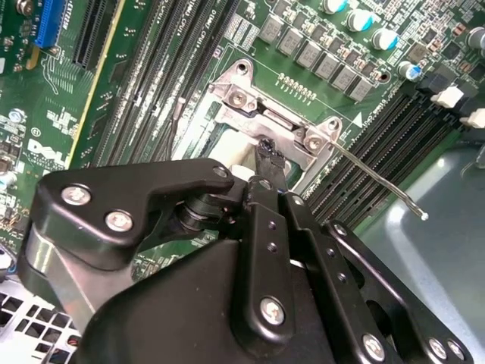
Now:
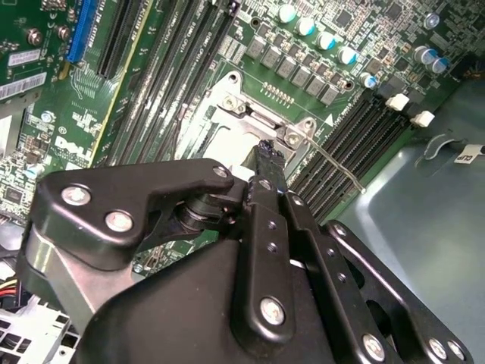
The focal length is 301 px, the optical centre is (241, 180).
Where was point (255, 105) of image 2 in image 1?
[269, 102]
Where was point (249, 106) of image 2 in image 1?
[262, 103]
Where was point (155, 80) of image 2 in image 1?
[146, 70]
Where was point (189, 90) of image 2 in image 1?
[188, 83]
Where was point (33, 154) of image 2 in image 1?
[2, 160]
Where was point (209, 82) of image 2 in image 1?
[213, 73]
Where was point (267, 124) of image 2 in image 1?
[283, 125]
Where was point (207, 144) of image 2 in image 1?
[209, 149]
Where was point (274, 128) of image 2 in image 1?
[292, 129]
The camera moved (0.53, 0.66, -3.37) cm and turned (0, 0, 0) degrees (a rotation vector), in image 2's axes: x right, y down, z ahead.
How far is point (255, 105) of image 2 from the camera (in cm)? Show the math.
Same point in image 1: (269, 102)
Lens distortion: small
Corrected for the turn = (269, 102) rotated by (0, 0, 0) degrees = (269, 102)
Parallax in x = 269 - 255 = 14 px
Pixels from centre = 269 - 241 = 28 px
Depth = (focal length * move right - pixels from centre * move ahead) / parallax = (301 * 0.53 - 28 * (-3.37)) / 14 = (159.53 - (-94.36)) / 14 = 253.89 / 14 = 18.1 cm
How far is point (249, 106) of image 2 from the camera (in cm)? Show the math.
Same point in image 1: (262, 103)
Lens distortion: small
Corrected for the turn = (262, 103) rotated by (0, 0, 0) degrees = (262, 103)
Parallax in x = 262 - 249 = 13 px
Pixels from centre = 262 - 241 = 21 px
Depth = (focal length * move right - pixels from centre * move ahead) / parallax = (301 * 0.53 - 21 * (-3.37)) / 13 = (159.53 - (-70.77)) / 13 = 230.3 / 13 = 17.7 cm
